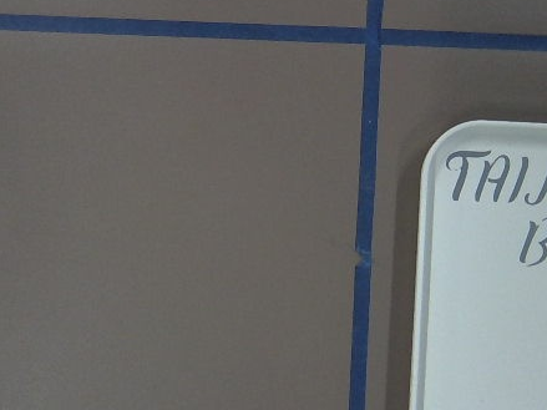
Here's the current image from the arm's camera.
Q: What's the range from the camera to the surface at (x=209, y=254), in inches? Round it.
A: 14 inches
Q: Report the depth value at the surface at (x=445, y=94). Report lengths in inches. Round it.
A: 14 inches
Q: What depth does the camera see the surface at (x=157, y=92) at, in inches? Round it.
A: 14 inches
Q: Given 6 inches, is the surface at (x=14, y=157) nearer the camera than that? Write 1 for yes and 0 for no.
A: 0
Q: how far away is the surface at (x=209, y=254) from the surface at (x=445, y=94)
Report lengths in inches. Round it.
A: 7 inches
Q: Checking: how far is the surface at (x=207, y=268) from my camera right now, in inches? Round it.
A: 14 inches
